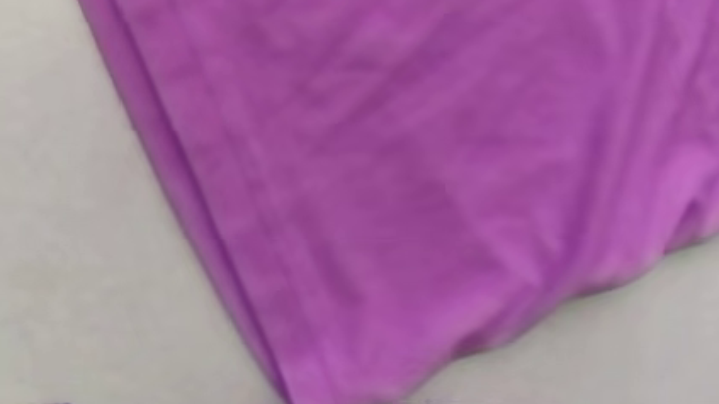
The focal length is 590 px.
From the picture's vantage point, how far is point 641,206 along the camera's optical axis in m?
0.240

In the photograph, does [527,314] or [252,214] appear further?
[527,314]

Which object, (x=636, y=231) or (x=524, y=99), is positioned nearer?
(x=524, y=99)

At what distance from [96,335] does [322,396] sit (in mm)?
86

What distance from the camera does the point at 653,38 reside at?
223mm

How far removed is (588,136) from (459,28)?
69 millimetres

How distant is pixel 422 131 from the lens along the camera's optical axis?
0.670 feet

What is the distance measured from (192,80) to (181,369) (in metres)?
0.104

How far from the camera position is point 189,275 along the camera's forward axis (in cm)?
19.4

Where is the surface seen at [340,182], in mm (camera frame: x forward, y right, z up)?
(200, -6, 7)

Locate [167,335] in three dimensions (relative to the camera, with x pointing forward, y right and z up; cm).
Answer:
(19.7, -6.8, -4.7)

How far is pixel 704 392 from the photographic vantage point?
28.6cm

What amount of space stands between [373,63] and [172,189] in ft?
0.260

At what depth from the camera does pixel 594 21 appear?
0.214 meters

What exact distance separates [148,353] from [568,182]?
17.3cm

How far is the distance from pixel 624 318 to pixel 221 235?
0.186 meters

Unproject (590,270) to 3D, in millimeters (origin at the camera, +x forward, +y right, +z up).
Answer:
(232, 98, -26)

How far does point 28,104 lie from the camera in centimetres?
16.7

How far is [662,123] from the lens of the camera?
23.3 centimetres

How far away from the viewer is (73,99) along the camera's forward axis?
172mm

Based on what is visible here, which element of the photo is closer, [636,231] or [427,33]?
[427,33]
